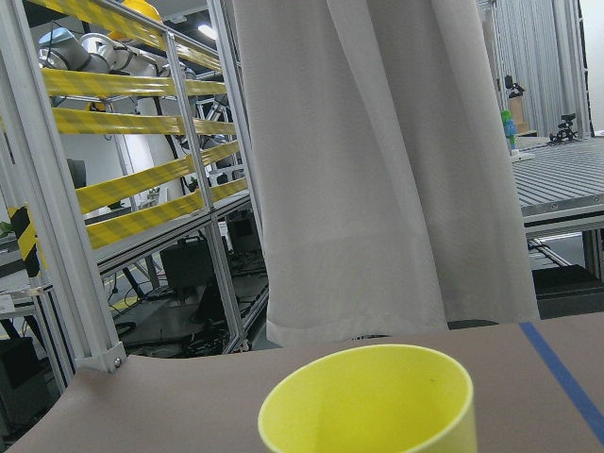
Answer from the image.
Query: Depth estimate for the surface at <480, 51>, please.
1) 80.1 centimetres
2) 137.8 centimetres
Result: 1
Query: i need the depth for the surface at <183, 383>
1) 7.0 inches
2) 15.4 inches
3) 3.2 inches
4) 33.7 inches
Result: 2
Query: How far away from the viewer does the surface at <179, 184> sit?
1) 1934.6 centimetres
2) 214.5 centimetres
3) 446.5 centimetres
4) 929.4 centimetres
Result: 2
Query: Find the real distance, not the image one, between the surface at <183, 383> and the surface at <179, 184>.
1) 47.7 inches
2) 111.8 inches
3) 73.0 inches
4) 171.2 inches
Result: 3
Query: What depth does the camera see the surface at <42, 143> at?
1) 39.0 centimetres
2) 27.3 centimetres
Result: 1
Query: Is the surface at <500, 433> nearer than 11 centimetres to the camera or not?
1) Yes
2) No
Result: 2
